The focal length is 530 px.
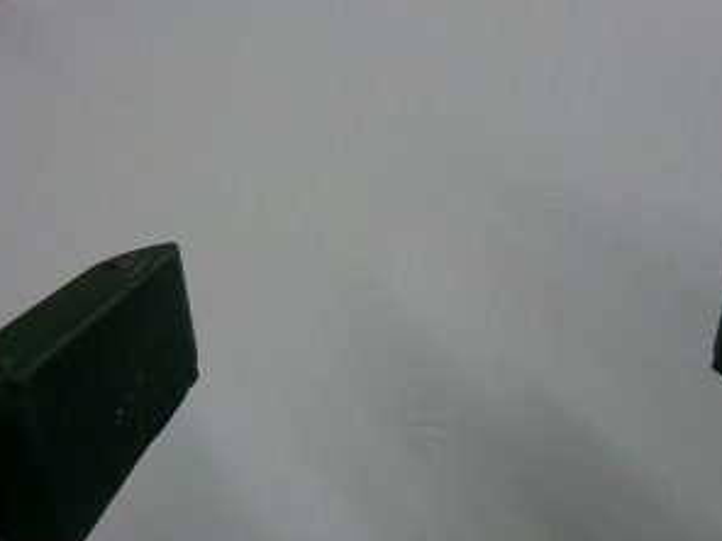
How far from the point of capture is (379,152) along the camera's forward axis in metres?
0.201

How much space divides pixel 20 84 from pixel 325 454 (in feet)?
0.785

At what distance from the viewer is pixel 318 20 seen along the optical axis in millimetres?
260

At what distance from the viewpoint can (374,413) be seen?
14.3cm

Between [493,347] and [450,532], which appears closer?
[450,532]

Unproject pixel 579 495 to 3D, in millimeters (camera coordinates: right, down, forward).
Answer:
(52, 54, 121)

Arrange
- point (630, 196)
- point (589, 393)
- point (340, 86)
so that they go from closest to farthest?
point (589, 393)
point (630, 196)
point (340, 86)

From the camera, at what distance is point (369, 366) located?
0.494ft

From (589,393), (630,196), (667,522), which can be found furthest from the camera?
(630,196)

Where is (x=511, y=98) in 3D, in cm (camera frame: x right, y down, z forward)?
(6.0, -6.9, 20.6)

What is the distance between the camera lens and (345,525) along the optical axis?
5.04 inches

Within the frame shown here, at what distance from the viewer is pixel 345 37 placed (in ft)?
0.813

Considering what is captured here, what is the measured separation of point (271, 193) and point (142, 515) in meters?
0.109

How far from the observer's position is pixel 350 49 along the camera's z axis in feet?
0.791

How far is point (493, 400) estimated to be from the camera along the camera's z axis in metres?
0.138

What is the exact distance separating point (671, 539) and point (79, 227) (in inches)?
8.18

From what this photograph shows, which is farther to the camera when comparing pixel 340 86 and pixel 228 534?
pixel 340 86

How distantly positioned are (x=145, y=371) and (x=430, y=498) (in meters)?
0.080

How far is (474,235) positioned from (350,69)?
10.7 cm

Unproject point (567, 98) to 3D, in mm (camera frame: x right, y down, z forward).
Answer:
(81, -68, 201)

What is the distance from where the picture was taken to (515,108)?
0.664 feet

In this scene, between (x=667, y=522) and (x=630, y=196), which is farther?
(x=630, y=196)
